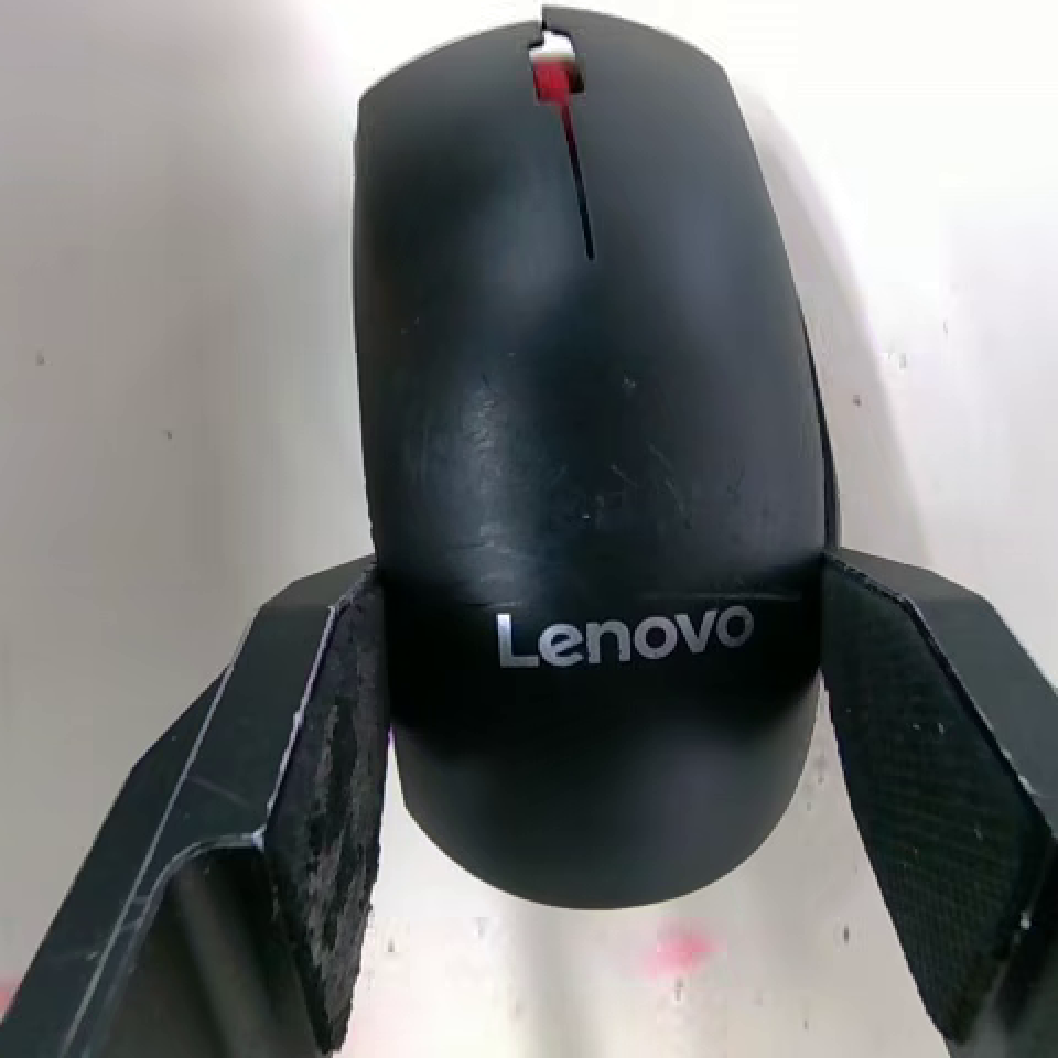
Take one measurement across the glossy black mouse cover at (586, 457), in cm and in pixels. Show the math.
Physical size ≈ 5.3 cm
Edges: (366, 481), (820, 432)
Apparent size = sqrt((820 - 366)^2 + (481 - 432)^2) = 457 px
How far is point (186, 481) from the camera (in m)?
0.131
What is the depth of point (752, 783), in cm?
9.1
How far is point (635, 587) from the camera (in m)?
0.085
